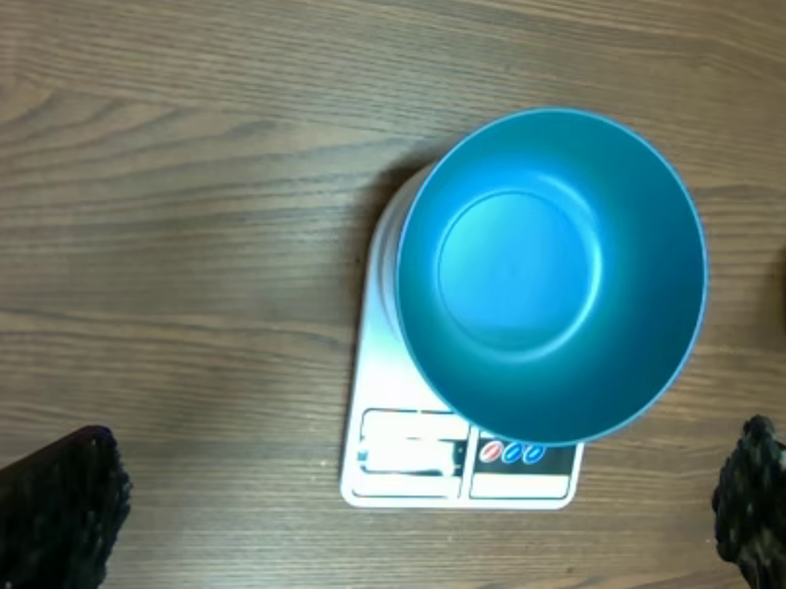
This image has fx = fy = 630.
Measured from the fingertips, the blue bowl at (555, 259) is 12 inches away.
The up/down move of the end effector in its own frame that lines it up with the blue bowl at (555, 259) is 4 inches down.
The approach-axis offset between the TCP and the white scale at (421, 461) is 8 inches.
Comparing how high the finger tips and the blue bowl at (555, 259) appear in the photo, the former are lower.
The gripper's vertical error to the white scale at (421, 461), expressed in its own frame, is 9 inches down.
